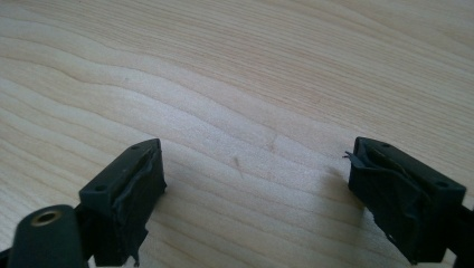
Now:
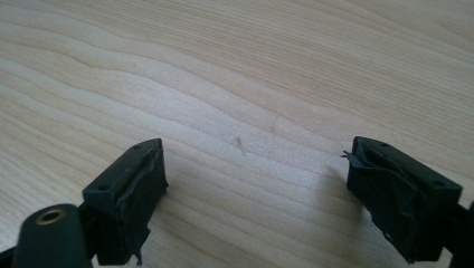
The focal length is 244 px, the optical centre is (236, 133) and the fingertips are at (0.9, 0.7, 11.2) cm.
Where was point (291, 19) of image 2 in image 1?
[290, 28]
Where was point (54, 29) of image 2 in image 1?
[43, 41]
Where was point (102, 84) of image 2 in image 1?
[93, 100]
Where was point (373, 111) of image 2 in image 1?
[377, 126]
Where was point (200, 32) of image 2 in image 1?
[195, 43]
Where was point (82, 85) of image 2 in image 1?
[71, 101]
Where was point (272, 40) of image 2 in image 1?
[270, 51]
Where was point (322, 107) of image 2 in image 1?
[323, 123]
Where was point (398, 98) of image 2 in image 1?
[402, 113]
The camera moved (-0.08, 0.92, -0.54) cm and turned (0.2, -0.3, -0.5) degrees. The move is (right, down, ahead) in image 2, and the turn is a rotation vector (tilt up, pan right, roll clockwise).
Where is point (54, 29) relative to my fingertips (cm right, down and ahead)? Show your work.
In image 1: (43, 41)
Lens distortion: small
Corrected for the turn = (43, 41) rotated by (-0.2, 0.3, 0.5) degrees = (46, 41)
Parallax in y = 41 - 29 = 12 px
Pixels from centre = 41 - 133 = -92 px
Depth = (focal length · move down - pixels from centre · move ahead) / parallax = (244 · 0.92 - (-92) · (-0.54)) / 12 = (224.48 - 49.68) / 12 = 174.8 / 12 = 14.6 cm
Right of the camera ≈ -11.1 cm
Down from the camera ≈ -6.3 cm
Offset = (right, down, depth) - fingertips = (-11.1, -6.3, 14.6) - (0.9, 0.7, 11.2) = (-12.0, -7.0, 3.4) cm
Between the fingers? no
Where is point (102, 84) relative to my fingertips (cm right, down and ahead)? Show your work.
In image 1: (93, 100)
Lens distortion: small
Corrected for the turn = (93, 100) rotated by (-0.2, 0.3, 0.5) degrees = (95, 100)
Parallax in y = 100 - 84 = 16 px
Pixels from centre = 100 - 133 = -33 px
Depth = (focal length · move down - pixels from centre · move ahead) / parallax = (244 · 0.92 - (-33) · (-0.54)) / 16 = (224.48 - 17.82) / 16 = 206.66 / 16 = 12.9 cm
Right of the camera = (x - centre x) · depth / focal length = (102 - 236) · 12.9 / 244 = -7.1 cm
Down from the camera = (y - centre y) · depth / focal length = (84 - 133) · 12.9 / 244 = -2.6 cm
Offset = (right, down, depth) - fingertips = (-7.1, -2.6, 12.9) - (0.9, 0.7, 11.2) = (-8.0, -3.3, 1.7) cm
Between the fingers? no
